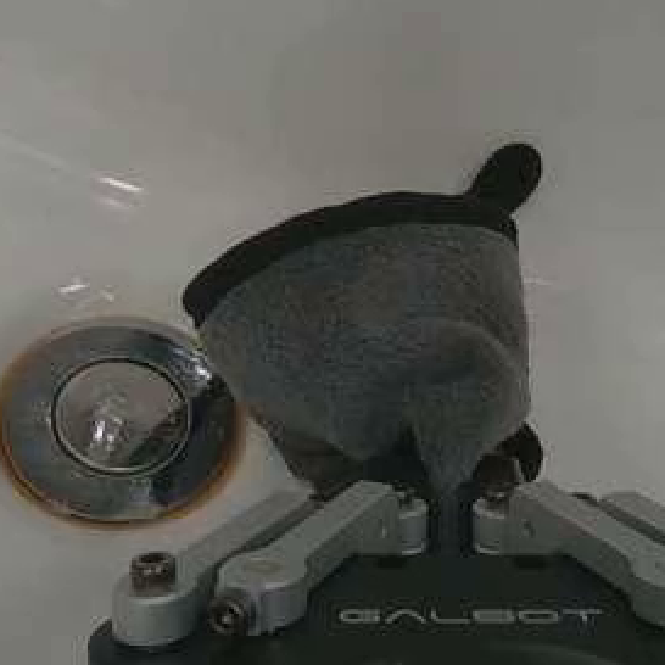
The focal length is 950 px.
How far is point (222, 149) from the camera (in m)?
0.255
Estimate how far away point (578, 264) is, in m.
0.255
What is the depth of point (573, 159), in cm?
24.5
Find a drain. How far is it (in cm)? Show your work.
Pixel: (118, 422)
Endpoints: (116, 320), (116, 522)
Span in pixels = 522 - 320 = 202 px
Real span ~ 5.2 cm
Depth = focal length * real span / span in pixels = 950 * 5.2 / 202 = 24.5 cm
